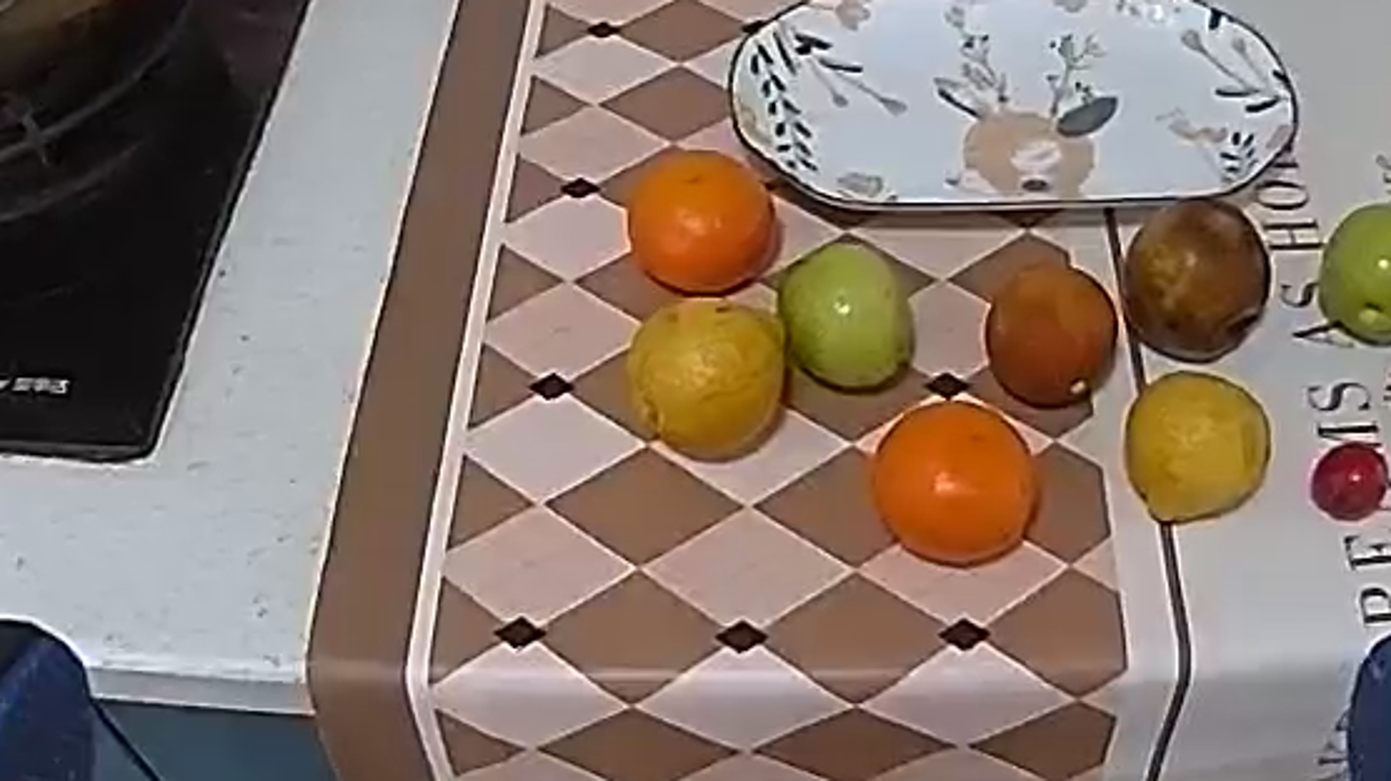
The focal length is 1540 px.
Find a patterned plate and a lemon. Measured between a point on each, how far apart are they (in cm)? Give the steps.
Patterned plate: at (904, 91), depth ≈ 76.2 cm
Lemon: at (709, 374), depth ≈ 59.6 cm
Gap in the image plane ≈ 15.4 cm
Depth gap = 76.2 - 59.6 = 16.6 cm
Straight-line distance = sqrt(gap in the image plane^2 + depth gap^2) = sqrt(15.4^2 + 16.6^2) = 22.6 cm
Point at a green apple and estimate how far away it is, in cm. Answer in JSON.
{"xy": [1377, 281], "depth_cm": 62.0}
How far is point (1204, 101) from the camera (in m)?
0.748
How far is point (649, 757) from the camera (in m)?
0.567
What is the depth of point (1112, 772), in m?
0.577
